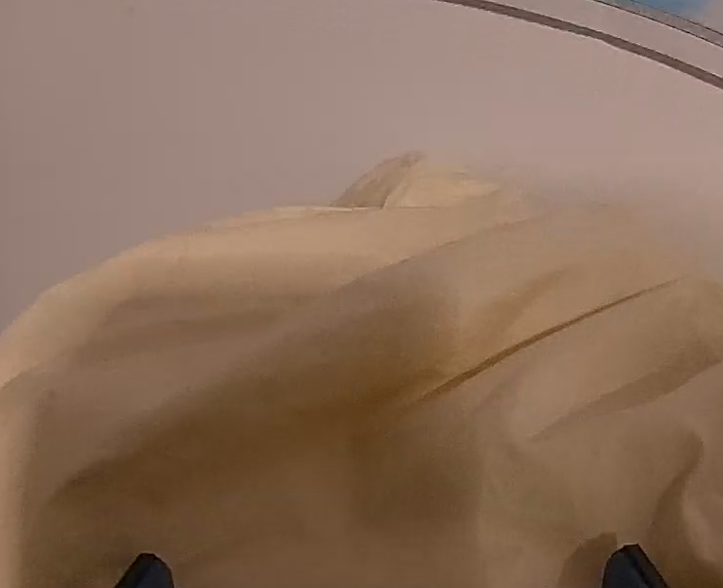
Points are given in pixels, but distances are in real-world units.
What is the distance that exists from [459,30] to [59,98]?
273 millimetres

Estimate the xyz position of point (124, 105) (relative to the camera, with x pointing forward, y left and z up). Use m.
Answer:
(0.337, 0.144, 0.120)

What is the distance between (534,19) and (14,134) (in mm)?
378

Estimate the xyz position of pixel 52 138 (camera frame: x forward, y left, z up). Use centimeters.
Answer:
(38.0, 21.9, 11.8)

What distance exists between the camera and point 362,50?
0.261 metres

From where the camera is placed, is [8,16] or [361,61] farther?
[8,16]

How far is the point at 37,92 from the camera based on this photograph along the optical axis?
1.196ft

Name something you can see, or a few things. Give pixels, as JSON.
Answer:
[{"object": "large cream-yellow garment", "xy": [433, 507]}]

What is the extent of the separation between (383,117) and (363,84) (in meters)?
0.018

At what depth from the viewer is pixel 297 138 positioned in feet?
0.984

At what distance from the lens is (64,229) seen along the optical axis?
42.1 cm

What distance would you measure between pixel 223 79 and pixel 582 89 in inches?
7.09

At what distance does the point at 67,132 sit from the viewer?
370mm

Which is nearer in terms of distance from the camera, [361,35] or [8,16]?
[361,35]

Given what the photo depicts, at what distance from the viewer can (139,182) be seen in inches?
14.21

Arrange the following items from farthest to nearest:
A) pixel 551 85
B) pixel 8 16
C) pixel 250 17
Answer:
pixel 8 16, pixel 250 17, pixel 551 85

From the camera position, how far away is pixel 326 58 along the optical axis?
27.1 cm

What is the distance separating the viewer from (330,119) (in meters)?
0.287
